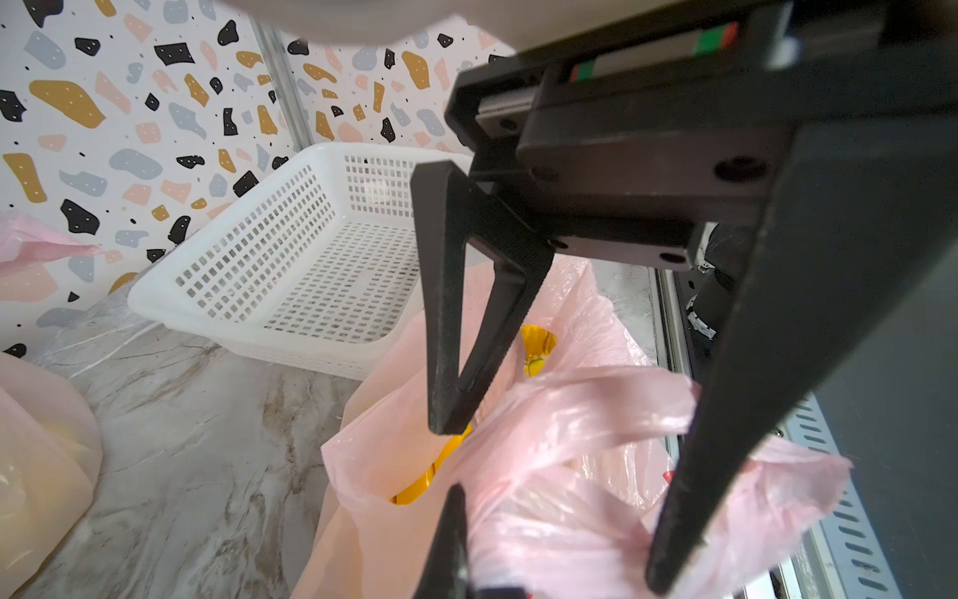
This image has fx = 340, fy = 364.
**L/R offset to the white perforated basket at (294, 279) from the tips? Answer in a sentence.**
With respect to the gripper tips, the lateral displacement of the white perforated basket at (294, 279) is 9.5 in left.

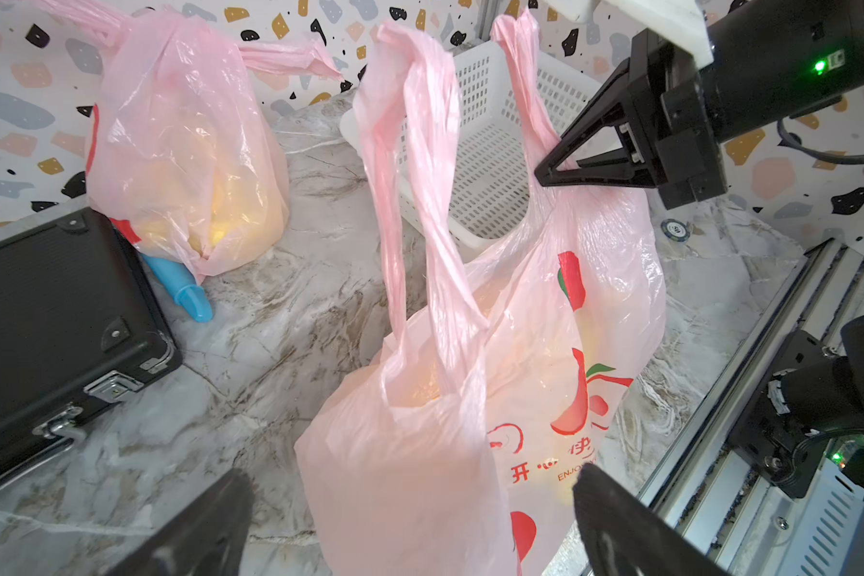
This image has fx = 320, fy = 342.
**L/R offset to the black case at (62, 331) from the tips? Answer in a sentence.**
With respect to the gripper tips, the lateral displacement of the black case at (62, 331) is 12.6 in left.

